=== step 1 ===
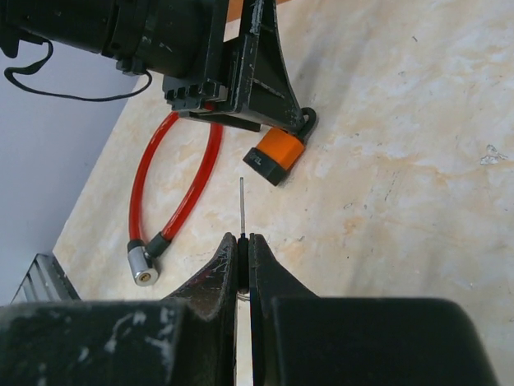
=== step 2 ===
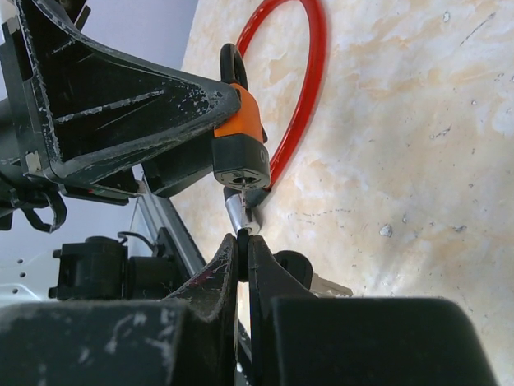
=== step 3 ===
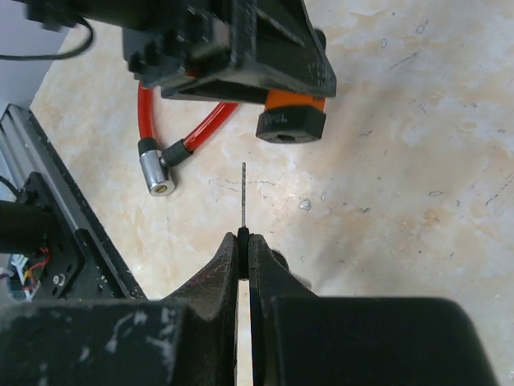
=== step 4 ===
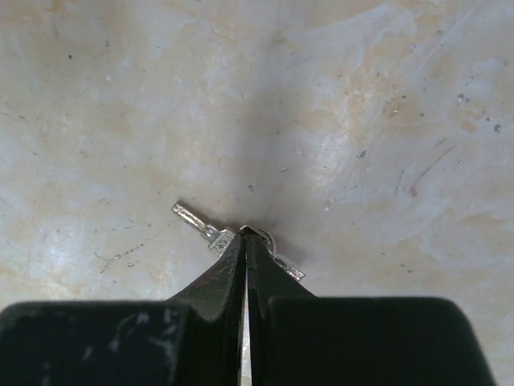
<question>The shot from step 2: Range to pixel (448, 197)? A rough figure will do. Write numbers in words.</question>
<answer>One hundred seventy-three millimetres.</answer>
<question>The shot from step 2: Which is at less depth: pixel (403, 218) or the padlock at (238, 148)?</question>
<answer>The padlock at (238, 148).</answer>
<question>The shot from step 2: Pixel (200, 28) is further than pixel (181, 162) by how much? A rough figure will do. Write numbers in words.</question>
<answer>Three hundred thirty-seven millimetres.</answer>
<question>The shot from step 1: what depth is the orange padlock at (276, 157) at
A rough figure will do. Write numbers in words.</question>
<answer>Two hundred sixty-six millimetres.</answer>
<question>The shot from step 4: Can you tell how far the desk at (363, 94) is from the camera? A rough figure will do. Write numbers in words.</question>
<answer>One hundred twenty-eight millimetres.</answer>
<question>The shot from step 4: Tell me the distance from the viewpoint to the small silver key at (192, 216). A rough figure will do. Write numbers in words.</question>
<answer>One hundred fifty-five millimetres.</answer>
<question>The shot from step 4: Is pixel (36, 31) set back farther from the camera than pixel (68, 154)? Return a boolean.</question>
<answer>False</answer>
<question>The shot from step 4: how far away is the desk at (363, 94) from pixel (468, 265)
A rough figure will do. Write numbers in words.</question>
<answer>One hundred four millimetres.</answer>
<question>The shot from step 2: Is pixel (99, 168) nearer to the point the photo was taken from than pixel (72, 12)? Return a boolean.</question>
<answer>True</answer>
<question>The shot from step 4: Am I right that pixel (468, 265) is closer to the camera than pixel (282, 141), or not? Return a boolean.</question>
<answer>False</answer>
